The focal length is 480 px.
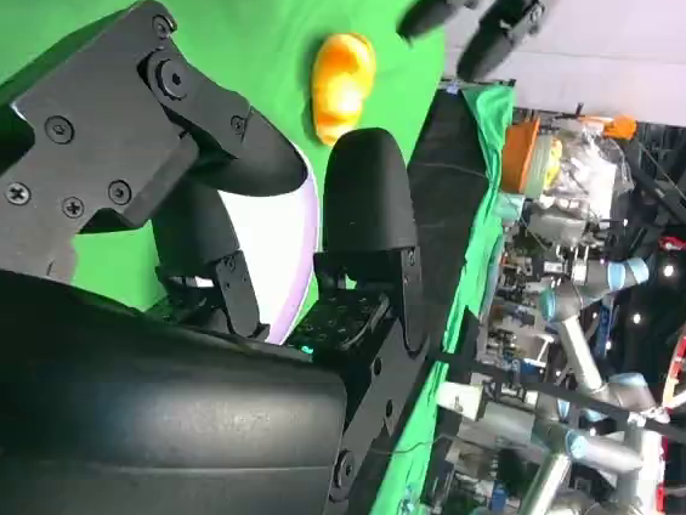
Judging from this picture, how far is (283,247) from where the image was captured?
408mm

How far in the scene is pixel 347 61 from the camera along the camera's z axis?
0.391 meters

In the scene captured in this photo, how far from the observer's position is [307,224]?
1.408ft

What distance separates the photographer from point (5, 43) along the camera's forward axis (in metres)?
0.195

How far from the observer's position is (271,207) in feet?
1.268

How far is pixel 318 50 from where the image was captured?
408 mm

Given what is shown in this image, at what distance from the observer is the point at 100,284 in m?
0.266

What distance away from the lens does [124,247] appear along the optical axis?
0.278 metres

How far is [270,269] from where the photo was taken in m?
0.397
